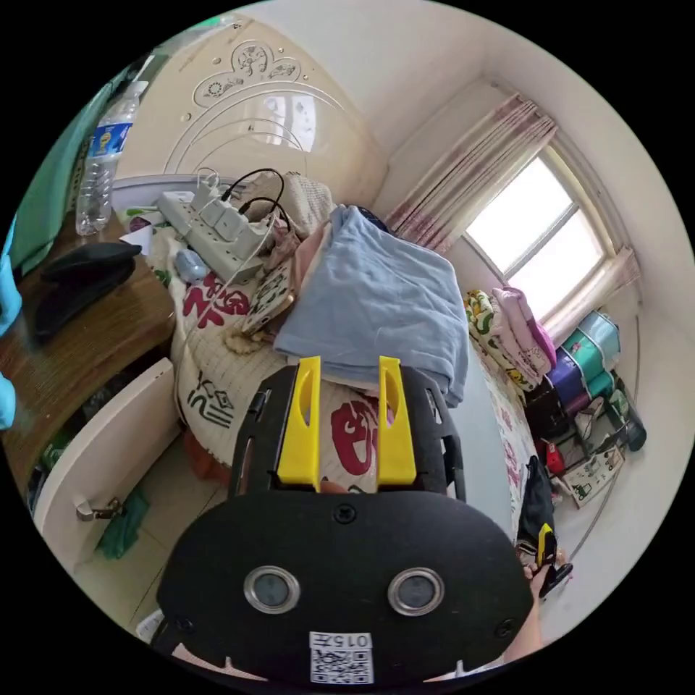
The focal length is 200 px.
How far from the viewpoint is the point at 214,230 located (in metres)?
0.298

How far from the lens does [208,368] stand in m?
0.241

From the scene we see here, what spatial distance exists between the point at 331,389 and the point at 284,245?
0.294 metres

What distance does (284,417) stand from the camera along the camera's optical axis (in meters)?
0.080

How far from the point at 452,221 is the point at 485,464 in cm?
192.1

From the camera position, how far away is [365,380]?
289 mm

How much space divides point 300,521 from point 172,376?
0.303 m

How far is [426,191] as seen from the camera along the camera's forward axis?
1418 millimetres

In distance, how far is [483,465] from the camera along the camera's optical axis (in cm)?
45.5

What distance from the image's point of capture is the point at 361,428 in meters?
0.312

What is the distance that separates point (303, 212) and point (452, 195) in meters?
1.733

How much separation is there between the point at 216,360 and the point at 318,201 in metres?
0.611

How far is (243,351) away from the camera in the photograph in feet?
0.855

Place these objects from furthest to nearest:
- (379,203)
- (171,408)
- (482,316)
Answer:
(379,203) → (482,316) → (171,408)

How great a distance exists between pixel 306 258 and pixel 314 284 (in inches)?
5.17

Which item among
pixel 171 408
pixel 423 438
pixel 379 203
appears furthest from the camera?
pixel 379 203

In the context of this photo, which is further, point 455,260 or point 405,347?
point 455,260

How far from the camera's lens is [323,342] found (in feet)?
0.873

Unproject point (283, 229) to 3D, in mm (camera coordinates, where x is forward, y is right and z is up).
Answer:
(354, -133, 251)

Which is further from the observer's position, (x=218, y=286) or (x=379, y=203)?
(x=379, y=203)

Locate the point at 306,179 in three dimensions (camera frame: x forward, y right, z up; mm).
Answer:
(525, -144, 585)

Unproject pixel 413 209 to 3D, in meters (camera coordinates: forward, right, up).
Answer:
(1.553, 0.598, 1.341)

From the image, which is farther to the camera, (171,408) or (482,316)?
(482,316)
